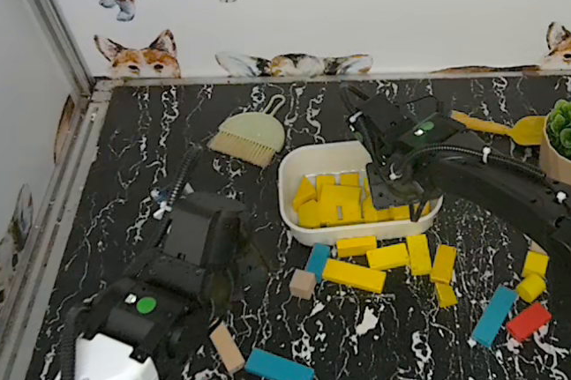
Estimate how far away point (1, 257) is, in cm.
99.1
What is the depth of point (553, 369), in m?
0.89
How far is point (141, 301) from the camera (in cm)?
54.4
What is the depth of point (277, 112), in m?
1.19
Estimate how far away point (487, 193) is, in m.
0.67
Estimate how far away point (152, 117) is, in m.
1.19
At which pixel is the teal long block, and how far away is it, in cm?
(285, 371), 88.0 cm
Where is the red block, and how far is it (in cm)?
(526, 324), 92.7 cm
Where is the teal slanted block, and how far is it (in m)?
(492, 315), 0.929 m
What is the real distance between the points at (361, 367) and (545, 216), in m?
0.40
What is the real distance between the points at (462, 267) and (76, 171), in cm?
67.7
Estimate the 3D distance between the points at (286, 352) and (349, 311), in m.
0.10
